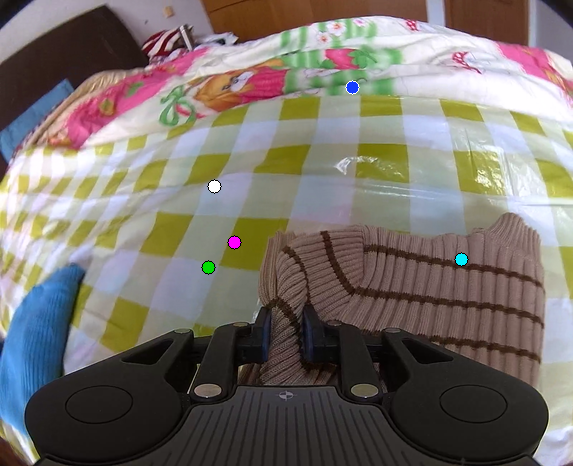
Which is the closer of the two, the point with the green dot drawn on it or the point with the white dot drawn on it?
The closer one is the point with the green dot drawn on it.
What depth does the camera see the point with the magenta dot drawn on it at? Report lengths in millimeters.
Roughly 248 millimetres from the viewpoint.
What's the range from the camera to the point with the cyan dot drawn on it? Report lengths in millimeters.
Estimated at 149 millimetres.
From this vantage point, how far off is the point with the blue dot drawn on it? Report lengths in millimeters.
The depth is 328 millimetres.
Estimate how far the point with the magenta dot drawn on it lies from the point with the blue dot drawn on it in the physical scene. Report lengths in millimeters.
About 279 millimetres apart.
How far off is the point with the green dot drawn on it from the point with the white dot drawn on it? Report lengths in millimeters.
Just about 108 millimetres.
